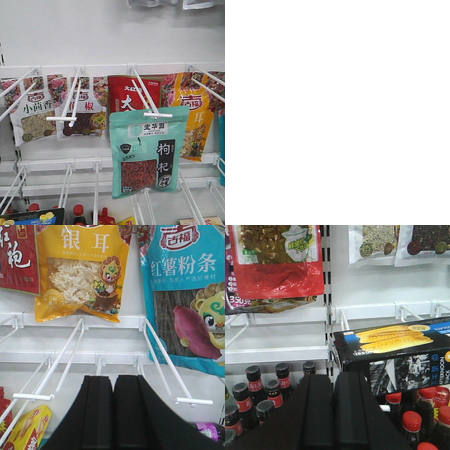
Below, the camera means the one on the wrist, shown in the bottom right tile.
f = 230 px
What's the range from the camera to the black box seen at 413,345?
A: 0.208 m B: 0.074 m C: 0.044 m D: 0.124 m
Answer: A
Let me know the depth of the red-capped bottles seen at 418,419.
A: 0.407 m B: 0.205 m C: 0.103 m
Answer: A
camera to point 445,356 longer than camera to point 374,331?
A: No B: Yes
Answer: A
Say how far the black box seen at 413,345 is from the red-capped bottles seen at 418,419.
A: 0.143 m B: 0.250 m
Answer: B
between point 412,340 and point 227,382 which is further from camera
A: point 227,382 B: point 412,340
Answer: A
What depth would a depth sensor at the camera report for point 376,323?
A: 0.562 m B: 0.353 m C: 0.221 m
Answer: A
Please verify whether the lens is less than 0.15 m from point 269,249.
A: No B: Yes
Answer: A
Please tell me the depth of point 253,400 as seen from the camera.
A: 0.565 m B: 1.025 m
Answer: A
